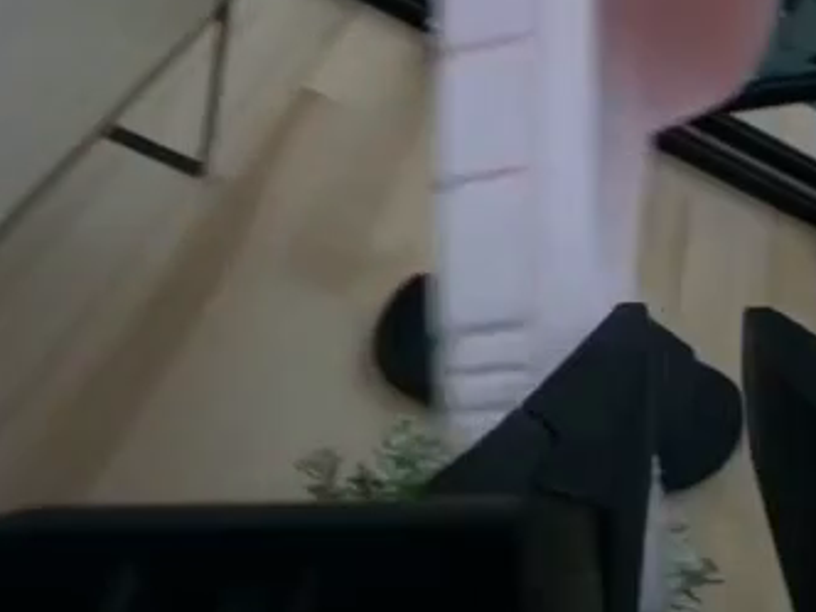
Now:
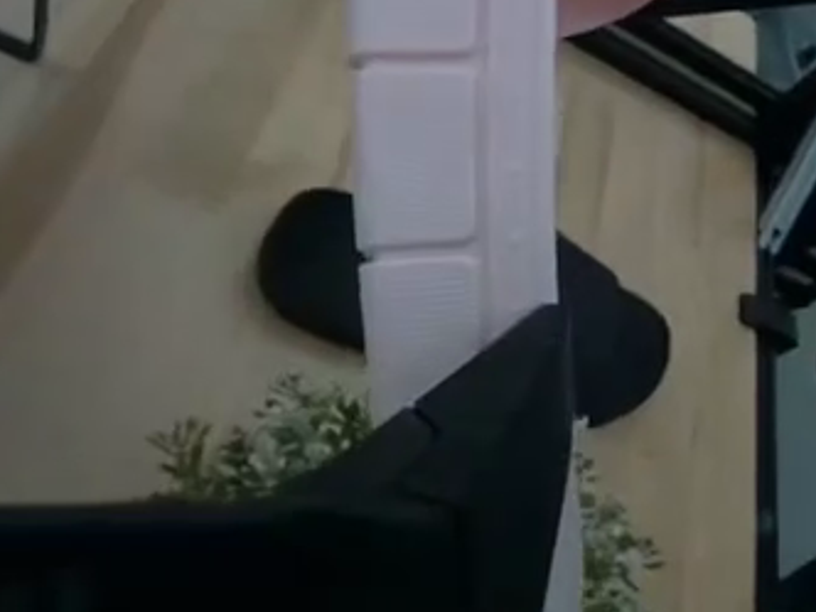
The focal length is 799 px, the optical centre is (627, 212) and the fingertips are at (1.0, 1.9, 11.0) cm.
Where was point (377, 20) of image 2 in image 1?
[464, 131]
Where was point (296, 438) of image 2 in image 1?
[408, 463]
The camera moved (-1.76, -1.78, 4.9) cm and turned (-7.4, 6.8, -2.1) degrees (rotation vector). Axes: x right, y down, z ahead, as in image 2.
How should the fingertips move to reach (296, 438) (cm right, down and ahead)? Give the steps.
In image 1: (408, 463)
Lens distortion: small
Without the rotation = (408, 463) rotated by (7.4, -6.8, 2.1) degrees = (303, 351)
Shift in y = 351 - 438 = -87 px
Pixels from centre = 351 - 212 = 139 px
Depth = (focal length × move down - pixels from centre × move ahead) / shift = (799 × (-1.78) - 139 × 4.9) / (-87) = (-1422.22 - 681.1) / (-87) = -2103.32 / (-87) = 24.2 cm
Right of the camera = (x - centre x) × depth / focal length = (296 - 627) × 24.2 / 799 = -10.0 cm
Down from the camera = (y - centre y) × depth / focal length = (438 - 212) × 24.2 / 799 = 6.8 cm
Offset = (right, down, depth) - fingertips = (-10.0, 6.8, 24.2) - (1.0, 1.9, 11.0) = (-11.0, 4.9, 13.2) cm
If I closed now, would that point be between the fingertips? no
